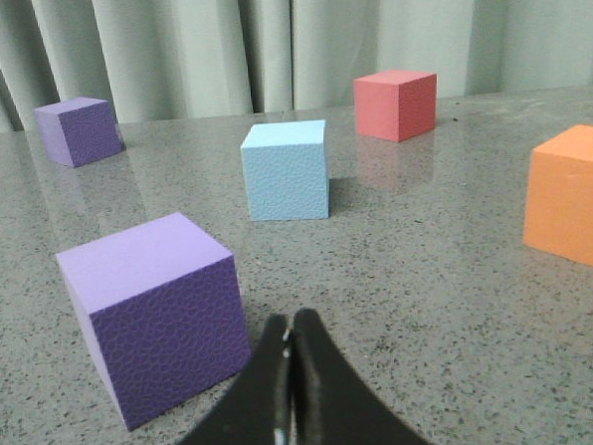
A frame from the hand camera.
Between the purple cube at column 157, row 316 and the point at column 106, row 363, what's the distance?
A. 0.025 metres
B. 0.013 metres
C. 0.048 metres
A

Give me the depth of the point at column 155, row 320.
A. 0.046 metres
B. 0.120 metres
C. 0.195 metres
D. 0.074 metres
C

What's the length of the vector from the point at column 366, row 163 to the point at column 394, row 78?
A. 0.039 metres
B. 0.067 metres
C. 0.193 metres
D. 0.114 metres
D

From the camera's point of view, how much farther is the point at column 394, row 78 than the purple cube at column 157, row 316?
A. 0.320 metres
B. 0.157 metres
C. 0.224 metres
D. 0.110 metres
A

